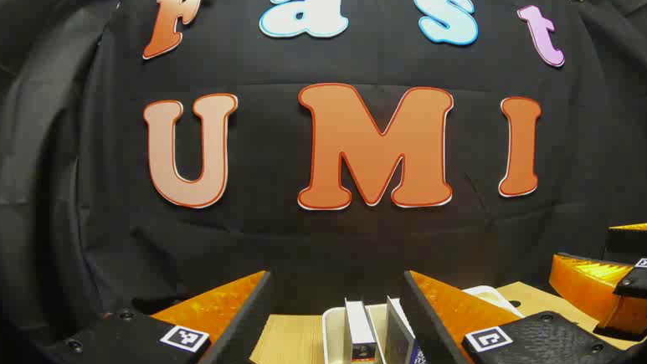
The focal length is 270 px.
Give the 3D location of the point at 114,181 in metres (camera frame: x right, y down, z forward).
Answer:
(-0.651, 0.023, 0.649)

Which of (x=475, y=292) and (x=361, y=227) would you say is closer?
(x=475, y=292)

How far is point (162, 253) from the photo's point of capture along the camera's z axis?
0.682 m

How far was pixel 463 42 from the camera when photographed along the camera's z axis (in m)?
0.553

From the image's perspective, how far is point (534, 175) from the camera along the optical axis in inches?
23.92

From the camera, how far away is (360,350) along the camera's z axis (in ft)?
0.903

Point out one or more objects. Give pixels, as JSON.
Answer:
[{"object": "pale wooden table", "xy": [295, 363]}, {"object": "blue-spined book", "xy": [403, 353]}, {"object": "black-spined book", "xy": [358, 355]}]

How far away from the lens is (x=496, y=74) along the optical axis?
0.565 metres

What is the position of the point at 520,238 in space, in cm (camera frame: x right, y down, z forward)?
(59.9, 22.1, 65.2)

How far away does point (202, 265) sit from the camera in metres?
0.672

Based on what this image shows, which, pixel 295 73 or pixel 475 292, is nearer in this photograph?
pixel 475 292

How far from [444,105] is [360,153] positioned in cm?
24.7

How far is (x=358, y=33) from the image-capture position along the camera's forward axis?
0.559 metres

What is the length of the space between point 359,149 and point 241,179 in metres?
0.283

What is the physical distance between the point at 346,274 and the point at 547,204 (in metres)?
0.664

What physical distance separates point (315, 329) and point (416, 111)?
691 millimetres

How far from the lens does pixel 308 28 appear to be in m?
0.559
